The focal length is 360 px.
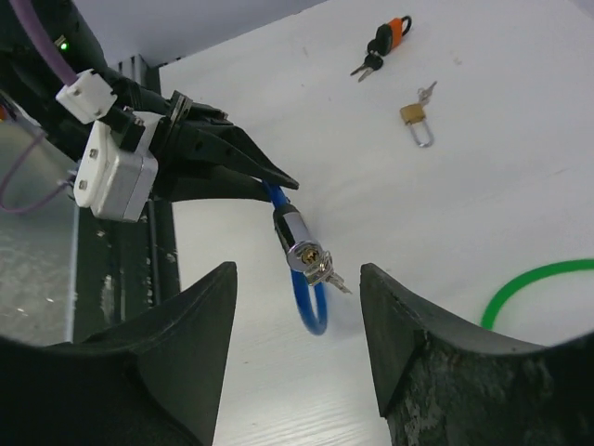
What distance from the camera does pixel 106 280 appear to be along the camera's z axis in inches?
20.49

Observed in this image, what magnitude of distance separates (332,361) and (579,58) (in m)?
0.545

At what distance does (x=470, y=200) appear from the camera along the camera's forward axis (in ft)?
1.490

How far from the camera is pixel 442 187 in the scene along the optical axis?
1.545ft

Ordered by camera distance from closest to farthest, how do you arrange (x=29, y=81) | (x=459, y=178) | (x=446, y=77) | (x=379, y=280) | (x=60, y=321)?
(x=379, y=280), (x=29, y=81), (x=459, y=178), (x=60, y=321), (x=446, y=77)

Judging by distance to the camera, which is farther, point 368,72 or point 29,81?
point 368,72

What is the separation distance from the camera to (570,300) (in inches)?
14.89

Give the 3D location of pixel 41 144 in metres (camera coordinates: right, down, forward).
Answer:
(-0.510, -0.163, 0.708)

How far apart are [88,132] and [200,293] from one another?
8.65 inches

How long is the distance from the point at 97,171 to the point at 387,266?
336 mm

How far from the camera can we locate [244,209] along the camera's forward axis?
20.76 inches

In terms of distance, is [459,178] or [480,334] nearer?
[480,334]

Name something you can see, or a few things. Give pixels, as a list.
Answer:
- small key (332,277)

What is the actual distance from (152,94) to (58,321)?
0.398 m

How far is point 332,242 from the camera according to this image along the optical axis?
0.471 m

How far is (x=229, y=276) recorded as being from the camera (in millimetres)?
137

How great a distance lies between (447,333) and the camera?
0.077m

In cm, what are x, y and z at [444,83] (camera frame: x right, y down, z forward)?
(21.9, -21.9, 54.9)
